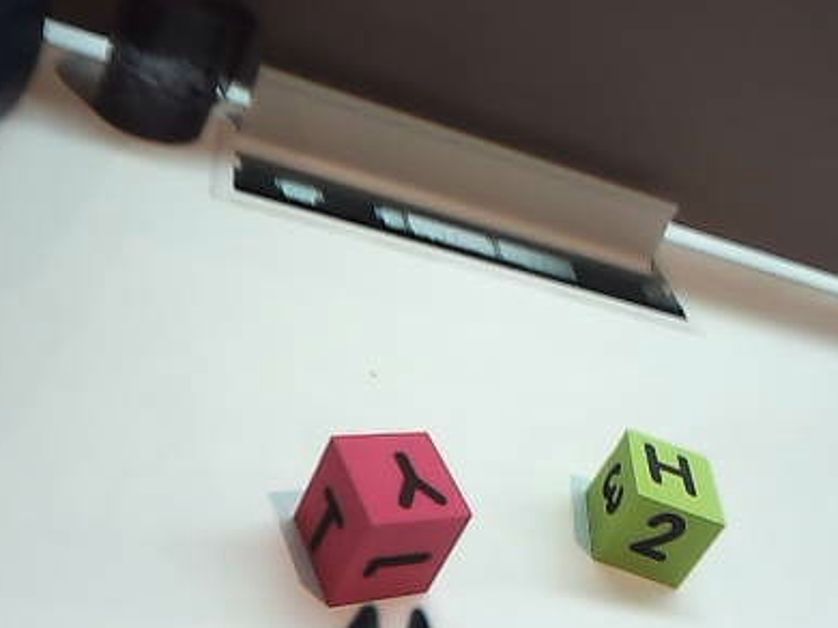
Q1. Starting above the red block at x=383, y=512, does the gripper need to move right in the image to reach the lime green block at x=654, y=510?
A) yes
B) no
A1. A)

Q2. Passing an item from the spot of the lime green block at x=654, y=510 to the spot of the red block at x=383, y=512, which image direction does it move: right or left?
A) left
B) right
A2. A)

